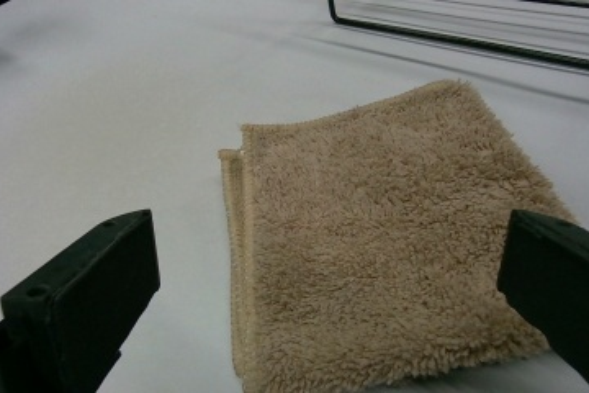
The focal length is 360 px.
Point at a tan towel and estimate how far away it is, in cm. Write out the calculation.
Pixel: (375, 192)
Edges: (230, 268), (561, 204)
Size in pixels = √((561 − 230)² + (268 − 204)²) = 337 px
Real size ≈ 13.7 cm
Distance = focal length × real size / size in pixels = 360 × 13.7 / 337 = 14.6 cm
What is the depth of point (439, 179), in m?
0.148
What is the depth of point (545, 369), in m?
0.112
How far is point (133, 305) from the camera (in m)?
0.079
